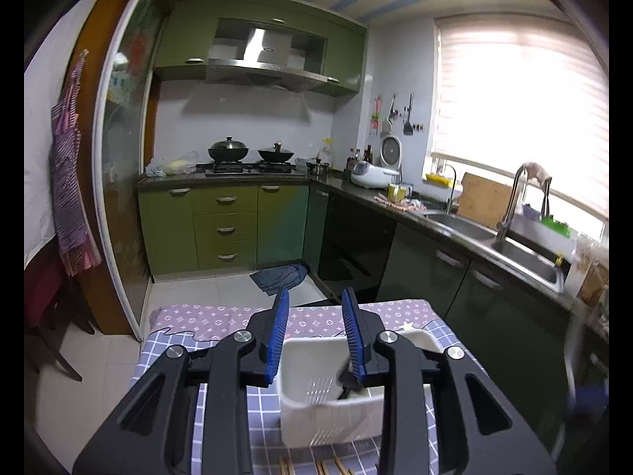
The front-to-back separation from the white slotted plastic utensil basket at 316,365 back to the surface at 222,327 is 18.2 cm.
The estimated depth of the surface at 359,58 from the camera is 155.3 cm.
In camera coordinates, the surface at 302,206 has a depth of 174.6 cm.
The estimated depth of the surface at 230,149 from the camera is 146.3 cm.
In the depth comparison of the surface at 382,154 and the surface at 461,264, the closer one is the surface at 461,264.
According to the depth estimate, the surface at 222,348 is 7.2 cm from the camera.
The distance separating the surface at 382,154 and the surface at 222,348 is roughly 179.3 cm.
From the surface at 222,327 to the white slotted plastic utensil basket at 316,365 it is 25.0 cm.
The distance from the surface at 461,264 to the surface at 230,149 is 156.5 cm.
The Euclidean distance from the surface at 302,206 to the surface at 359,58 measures 151.1 cm.
